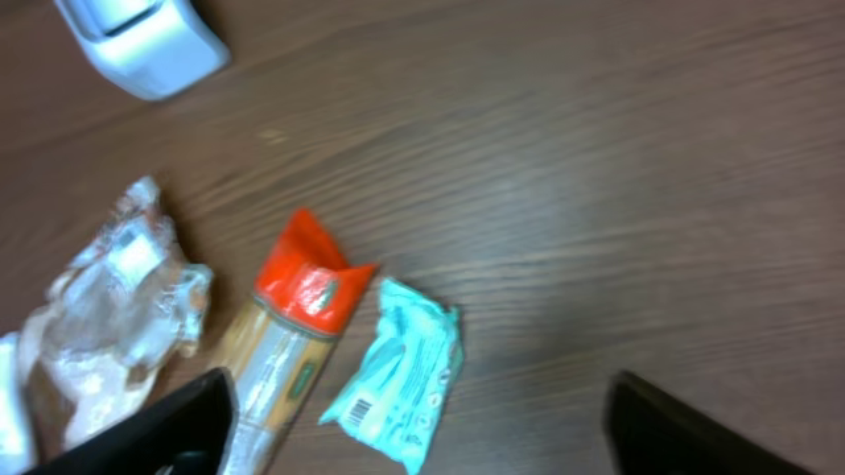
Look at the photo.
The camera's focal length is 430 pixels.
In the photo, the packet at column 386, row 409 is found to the left of the gripper.
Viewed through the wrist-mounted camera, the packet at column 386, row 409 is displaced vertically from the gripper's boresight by 0.166 m down.
